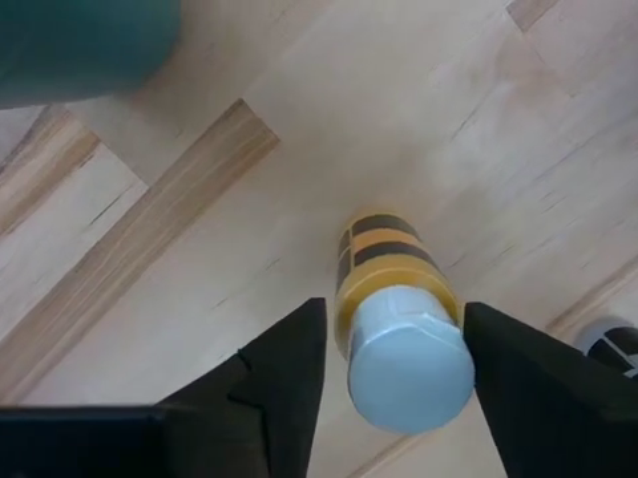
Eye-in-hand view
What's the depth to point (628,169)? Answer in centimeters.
~16.8 cm.
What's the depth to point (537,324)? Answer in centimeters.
~18.9 cm.
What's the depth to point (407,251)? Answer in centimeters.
~12.5 cm.
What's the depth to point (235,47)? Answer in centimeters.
~17.0 cm.
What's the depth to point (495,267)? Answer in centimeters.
~18.4 cm.
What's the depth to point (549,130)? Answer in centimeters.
~16.7 cm.
